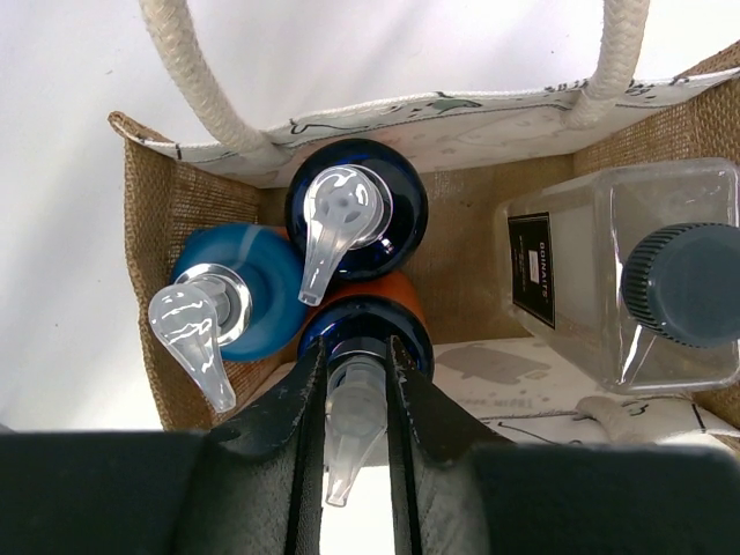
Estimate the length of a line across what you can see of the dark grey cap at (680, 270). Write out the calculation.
Physical size ~ 3.4 cm
Edges: (680, 223), (680, 343)
Size in the image = 343 - 223 = 120 px
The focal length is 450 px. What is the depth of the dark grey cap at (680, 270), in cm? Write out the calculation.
Depth = focal length * physical size / size in the image = 450 * 3.4 / 120 = 12.8 cm
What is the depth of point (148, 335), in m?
0.161
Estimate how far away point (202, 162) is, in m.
0.179
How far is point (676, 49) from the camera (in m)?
0.281
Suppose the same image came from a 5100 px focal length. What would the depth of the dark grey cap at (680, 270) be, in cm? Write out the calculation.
Depth = focal length * physical size / size in the image = 5100 * 3.4 / 120 = 144.5 cm
